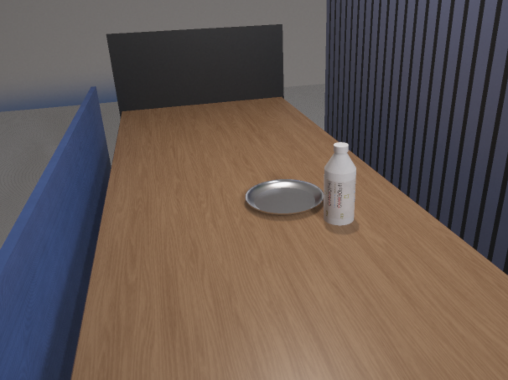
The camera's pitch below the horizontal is 25 degrees.
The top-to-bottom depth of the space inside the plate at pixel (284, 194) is 14 mm.
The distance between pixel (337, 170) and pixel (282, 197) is 211 mm.
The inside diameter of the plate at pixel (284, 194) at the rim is 184 mm.
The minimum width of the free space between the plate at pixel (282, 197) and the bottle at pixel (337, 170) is 21 mm.
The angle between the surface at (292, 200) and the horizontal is 0 degrees.
